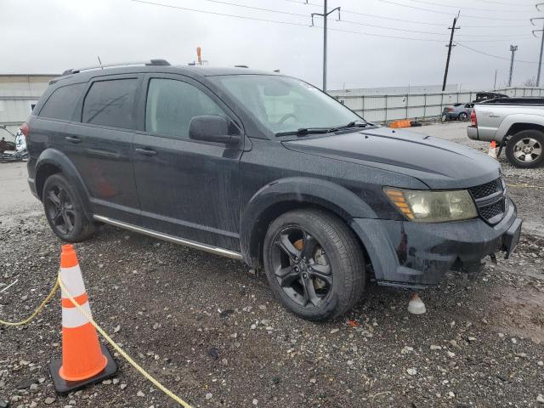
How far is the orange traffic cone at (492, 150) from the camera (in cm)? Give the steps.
Endpoints: (493, 140), (493, 158)
Physical span ≈ 34.8 cm
Span in pixels = 158 − 140 = 18 px
Focal length ≈ 430 px
Distance = focal length × physical span ÷ span in pixels = 430 × 34.8 ÷ 18 = 831.3 cm
